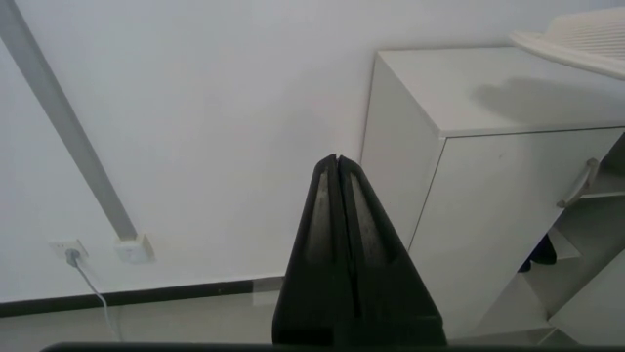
- Work out how far the handle seen at 581,183 is from the camera's viewpoint. No need to be exact. Say it as you would aloud.
- forty-four centimetres
- Work out how far the shut door panel seen at 489,225 is from the camera's viewpoint. No need to be exact. Say it as you would aloud.
- forty-seven centimetres
- Work out how far the spot at 446,221 is from the camera's viewpoint. No need to be exact. Say it as you would aloud.
- forty-four centimetres
- Work out how far the spot at 86,172 is from the camera's viewpoint. No need to be exact. Say it as you would aloud.
- sixty-three centimetres
- Work out how far the spot at 390,139 is from the camera's viewpoint. No need to be exact. Say it as you would aloud.
- fifty-two centimetres
